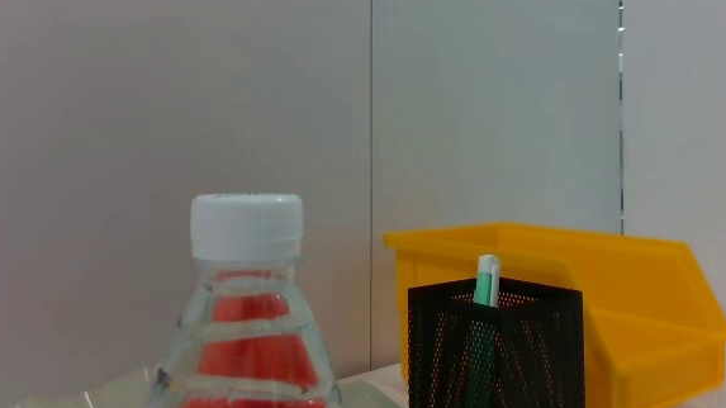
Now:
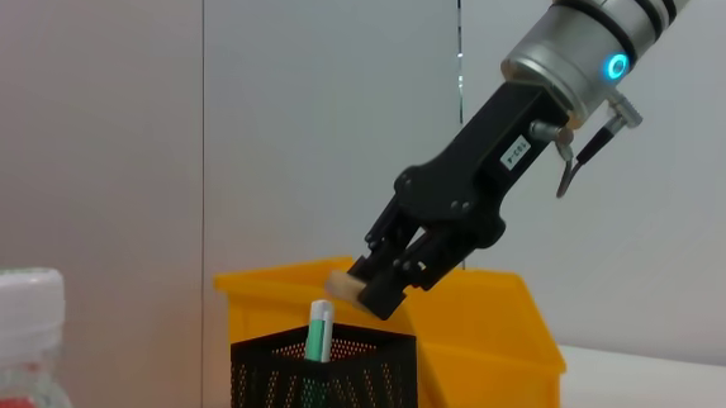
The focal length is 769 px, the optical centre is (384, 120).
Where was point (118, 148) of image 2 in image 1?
[299, 114]
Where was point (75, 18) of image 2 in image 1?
out of view
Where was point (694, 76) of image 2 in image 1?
out of view
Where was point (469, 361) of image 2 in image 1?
[632, 326]
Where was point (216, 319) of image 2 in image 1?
[384, 274]
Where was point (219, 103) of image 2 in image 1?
[386, 73]
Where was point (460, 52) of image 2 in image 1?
[621, 26]
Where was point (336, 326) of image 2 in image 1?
[502, 279]
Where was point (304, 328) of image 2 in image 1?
[473, 280]
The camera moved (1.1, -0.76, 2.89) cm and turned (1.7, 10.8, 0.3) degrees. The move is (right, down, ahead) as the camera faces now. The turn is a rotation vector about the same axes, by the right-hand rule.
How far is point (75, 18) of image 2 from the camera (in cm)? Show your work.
Same point in image 1: out of view, so can't triangulate
Depth ≈ 55.9 cm
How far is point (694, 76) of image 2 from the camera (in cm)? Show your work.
Same point in image 1: out of view, so can't triangulate
Depth ≈ 81.8 cm
